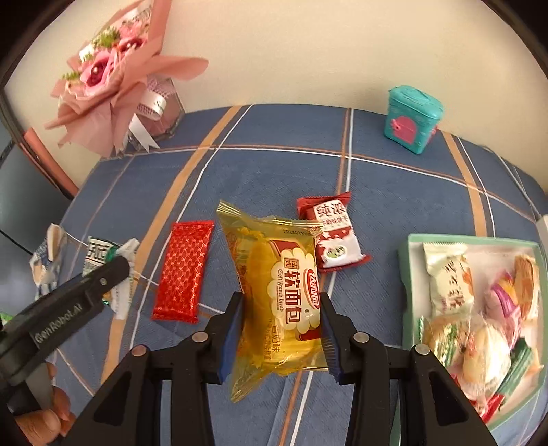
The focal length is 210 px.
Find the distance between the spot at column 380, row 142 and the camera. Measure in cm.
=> The spot at column 380, row 142 sits about 27.3 cm away.
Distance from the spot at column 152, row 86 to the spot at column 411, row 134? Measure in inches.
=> 16.5 in or so.
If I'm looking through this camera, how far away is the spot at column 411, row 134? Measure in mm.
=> I'd estimate 238 mm.
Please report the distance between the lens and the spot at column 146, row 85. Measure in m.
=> Looks like 0.182 m.
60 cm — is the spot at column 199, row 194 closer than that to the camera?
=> yes
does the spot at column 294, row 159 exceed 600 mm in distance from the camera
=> no
